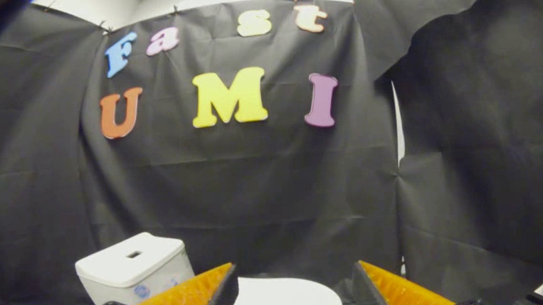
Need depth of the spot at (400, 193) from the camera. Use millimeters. about 919 mm
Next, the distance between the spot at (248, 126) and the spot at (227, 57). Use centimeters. about 48.7 cm
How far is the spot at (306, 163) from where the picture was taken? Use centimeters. about 115.6 cm
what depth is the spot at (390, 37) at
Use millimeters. about 740 mm
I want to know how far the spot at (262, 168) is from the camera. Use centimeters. about 116.6 cm
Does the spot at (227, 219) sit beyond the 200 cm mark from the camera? no
